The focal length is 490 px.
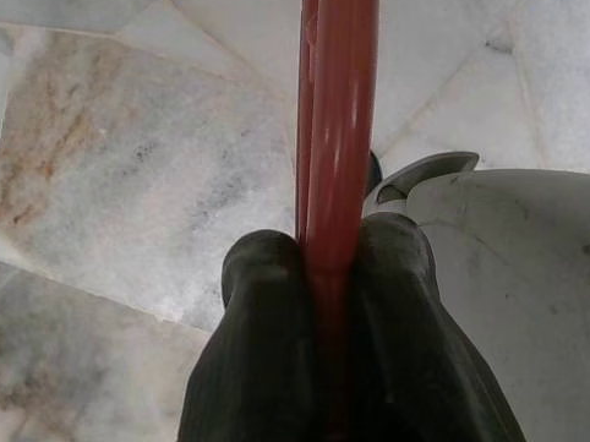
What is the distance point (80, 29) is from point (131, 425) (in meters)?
0.537

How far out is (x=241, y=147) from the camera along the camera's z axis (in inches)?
23.76

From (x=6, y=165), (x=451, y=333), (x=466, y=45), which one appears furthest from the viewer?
(x=6, y=165)

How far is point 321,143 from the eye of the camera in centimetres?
7.3

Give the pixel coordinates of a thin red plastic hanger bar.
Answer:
(339, 104)

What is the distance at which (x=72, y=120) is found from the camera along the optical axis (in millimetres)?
612

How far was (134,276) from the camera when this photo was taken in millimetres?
656

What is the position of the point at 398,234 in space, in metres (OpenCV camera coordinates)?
(0.017, 0.002, 0.082)

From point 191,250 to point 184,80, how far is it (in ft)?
0.706

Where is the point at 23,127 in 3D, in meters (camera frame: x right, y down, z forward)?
(-0.352, -0.121, 0.627)

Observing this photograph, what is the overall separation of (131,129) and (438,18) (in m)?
0.386

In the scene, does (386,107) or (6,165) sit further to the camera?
(6,165)

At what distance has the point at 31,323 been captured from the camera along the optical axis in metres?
0.678

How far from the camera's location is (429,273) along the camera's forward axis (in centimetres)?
7.6

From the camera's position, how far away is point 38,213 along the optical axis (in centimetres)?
65.2

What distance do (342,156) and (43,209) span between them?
0.674 m

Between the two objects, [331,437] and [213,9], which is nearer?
[331,437]

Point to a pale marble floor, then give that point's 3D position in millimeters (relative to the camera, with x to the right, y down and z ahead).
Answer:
(97, 167), at (-257, -70, 633)

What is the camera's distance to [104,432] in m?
0.698
